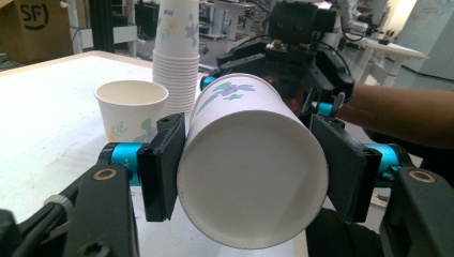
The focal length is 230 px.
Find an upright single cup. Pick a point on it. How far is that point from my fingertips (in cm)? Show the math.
Where the fingertips would meet: at (246, 143), depth: about 11.4 cm
Upright single cup: at (131, 109), depth: about 21.9 cm
Forward = object depth - fingertip depth = 21.9 - 11.4 = 10.5 cm
Right of the fingertips: about -10.0 cm
Down from the fingertips: about -2.5 cm
Total distance = sqrt(forward^2 + right^2 + down^2) = sqrt(10.5^2 + (-10.0)^2 + (-2.5)^2) = 14.7 cm
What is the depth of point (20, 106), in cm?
33.2
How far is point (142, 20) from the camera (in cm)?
337.9
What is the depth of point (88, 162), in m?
0.259
